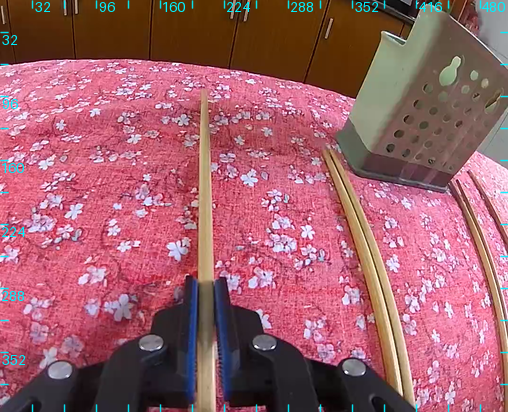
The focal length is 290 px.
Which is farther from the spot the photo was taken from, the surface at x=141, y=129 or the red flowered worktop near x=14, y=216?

the surface at x=141, y=129

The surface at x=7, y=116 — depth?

16.6cm

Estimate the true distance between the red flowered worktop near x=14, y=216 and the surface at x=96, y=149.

7.0cm

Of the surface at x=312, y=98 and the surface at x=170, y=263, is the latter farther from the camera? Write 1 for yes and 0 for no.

0

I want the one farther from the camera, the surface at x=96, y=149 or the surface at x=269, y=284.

the surface at x=96, y=149

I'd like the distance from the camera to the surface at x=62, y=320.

9.7cm

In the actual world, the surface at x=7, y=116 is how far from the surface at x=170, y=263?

19.3cm

